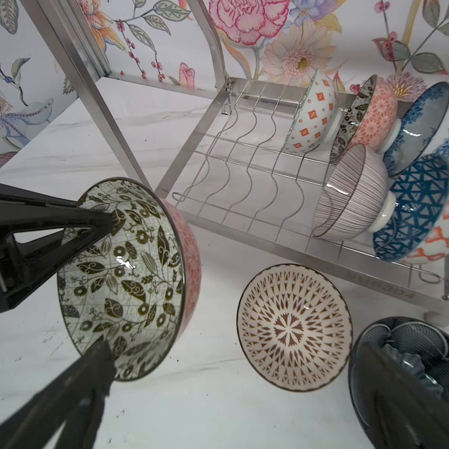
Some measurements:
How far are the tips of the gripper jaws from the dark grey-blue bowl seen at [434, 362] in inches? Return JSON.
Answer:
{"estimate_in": 10.3}
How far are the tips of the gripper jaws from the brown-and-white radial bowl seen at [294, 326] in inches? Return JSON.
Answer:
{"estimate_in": 8.8}
